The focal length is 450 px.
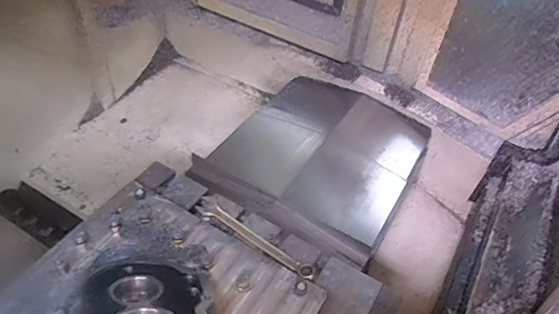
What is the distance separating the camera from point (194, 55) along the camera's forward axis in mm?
2039

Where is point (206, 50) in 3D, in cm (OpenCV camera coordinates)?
(-32.6, -47.5, 200.2)

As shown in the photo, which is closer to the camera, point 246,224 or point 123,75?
point 246,224

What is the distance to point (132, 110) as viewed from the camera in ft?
6.301

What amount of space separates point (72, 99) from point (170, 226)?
1144mm

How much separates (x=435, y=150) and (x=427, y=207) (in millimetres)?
209

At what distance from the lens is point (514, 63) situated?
1269 millimetres

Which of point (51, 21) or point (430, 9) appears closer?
point (430, 9)

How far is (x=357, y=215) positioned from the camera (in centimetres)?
130.2

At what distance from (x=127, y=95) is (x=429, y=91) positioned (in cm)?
126.6

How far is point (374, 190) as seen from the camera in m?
1.308

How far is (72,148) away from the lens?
1.771 metres

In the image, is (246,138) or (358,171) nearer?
(358,171)

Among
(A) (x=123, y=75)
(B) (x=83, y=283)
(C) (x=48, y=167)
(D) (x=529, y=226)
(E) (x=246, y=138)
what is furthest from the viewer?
(A) (x=123, y=75)

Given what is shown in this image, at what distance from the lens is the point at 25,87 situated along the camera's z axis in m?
1.614

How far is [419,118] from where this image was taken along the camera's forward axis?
157.7cm

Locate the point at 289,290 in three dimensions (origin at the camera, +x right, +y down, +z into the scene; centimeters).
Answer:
(2.0, 25.5, 85.2)

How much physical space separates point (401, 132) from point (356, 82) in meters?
0.259

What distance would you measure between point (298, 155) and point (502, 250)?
65.0cm

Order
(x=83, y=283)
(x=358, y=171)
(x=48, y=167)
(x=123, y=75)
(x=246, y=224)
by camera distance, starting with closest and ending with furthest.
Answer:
1. (x=83, y=283)
2. (x=246, y=224)
3. (x=358, y=171)
4. (x=48, y=167)
5. (x=123, y=75)

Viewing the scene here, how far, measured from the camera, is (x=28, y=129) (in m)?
1.699

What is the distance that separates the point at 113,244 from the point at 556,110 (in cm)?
117.0

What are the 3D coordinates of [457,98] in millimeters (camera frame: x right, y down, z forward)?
(580, -189, 1460)
